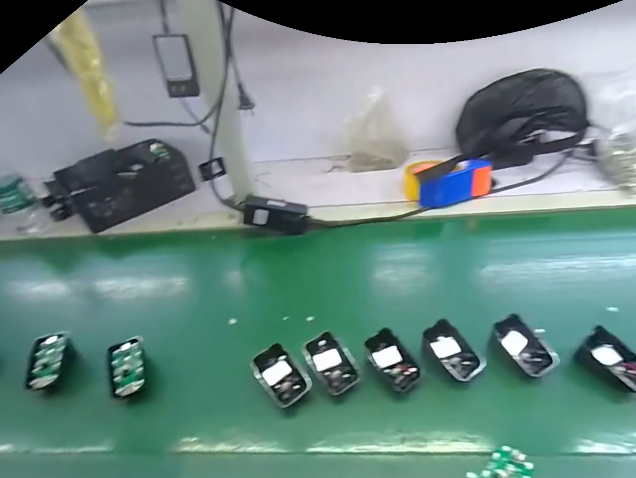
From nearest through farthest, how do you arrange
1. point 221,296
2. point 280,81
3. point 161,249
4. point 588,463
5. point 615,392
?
1. point 588,463
2. point 615,392
3. point 280,81
4. point 221,296
5. point 161,249

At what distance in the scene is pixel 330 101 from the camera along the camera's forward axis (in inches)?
27.59

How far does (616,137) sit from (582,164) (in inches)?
2.95

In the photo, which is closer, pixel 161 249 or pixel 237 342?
pixel 237 342

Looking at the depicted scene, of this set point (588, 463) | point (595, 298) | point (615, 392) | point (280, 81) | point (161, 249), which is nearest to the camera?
point (588, 463)

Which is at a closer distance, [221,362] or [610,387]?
[610,387]

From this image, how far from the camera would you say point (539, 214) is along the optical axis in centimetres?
70.6

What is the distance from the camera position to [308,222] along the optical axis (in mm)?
645

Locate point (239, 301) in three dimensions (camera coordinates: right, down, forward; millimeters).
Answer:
(-168, 135, 741)

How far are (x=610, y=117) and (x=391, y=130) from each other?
417 mm

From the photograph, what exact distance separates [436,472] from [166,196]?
2.682 ft

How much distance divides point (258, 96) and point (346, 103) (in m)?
0.218

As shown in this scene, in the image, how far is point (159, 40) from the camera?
48.1cm

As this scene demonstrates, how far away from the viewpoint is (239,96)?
0.557 metres

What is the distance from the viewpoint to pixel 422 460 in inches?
13.58

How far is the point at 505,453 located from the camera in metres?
0.338

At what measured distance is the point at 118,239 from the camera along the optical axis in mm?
718

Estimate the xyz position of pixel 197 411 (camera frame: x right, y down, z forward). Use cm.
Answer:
(-24.4, 35.1, 70.1)

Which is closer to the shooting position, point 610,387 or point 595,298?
point 610,387

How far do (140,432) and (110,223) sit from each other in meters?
0.424

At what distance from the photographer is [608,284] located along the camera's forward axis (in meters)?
0.504

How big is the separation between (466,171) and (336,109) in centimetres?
28.8

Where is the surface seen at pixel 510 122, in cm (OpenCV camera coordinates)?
(44.5, -26.9, 79.8)
